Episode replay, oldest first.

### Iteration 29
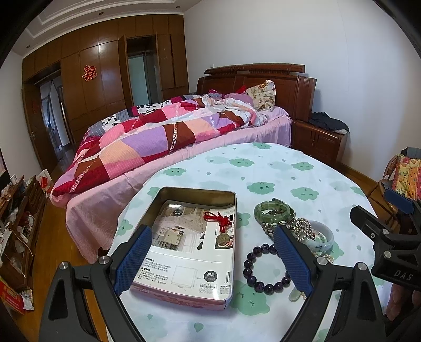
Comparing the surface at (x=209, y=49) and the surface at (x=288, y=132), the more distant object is the surface at (x=209, y=49).
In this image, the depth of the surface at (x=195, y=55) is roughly 2.5 m.
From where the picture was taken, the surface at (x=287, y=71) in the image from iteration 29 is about 1.3 m away.

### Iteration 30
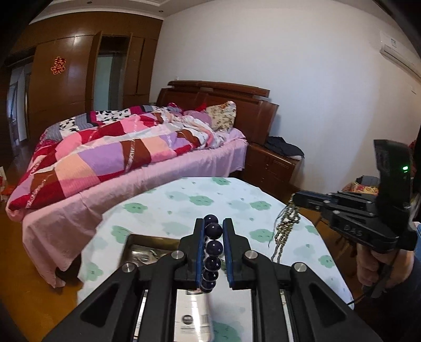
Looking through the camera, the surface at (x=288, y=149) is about 1.5 m away.
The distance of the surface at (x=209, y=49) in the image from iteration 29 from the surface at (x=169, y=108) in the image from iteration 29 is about 2.1 m.

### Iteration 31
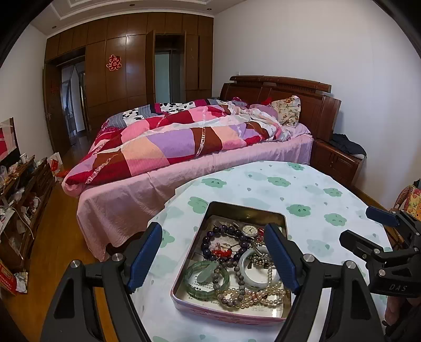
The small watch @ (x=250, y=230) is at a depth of 0.3 m.
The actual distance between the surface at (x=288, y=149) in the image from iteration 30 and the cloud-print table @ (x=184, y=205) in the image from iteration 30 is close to 1.4 m.
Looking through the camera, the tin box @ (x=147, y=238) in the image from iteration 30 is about 0.3 m away.
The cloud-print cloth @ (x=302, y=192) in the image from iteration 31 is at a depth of 0.4 m.
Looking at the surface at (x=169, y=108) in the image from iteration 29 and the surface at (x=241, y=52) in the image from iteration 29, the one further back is the surface at (x=241, y=52) in the image from iteration 29.
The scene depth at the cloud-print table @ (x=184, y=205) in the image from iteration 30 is 0.4 m.
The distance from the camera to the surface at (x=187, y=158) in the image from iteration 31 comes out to 0.9 m.
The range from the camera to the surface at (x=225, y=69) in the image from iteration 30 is 1.8 m.
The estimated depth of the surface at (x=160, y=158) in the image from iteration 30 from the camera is 1.0 m.
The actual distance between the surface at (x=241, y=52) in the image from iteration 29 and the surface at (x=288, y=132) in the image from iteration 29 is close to 1.5 m.
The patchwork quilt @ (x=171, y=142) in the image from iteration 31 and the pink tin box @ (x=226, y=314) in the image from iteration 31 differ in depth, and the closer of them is the pink tin box.
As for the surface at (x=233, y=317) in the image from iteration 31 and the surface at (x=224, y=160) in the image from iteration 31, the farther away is the surface at (x=224, y=160) in the image from iteration 31.
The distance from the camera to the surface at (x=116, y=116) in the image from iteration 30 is 1.6 m.
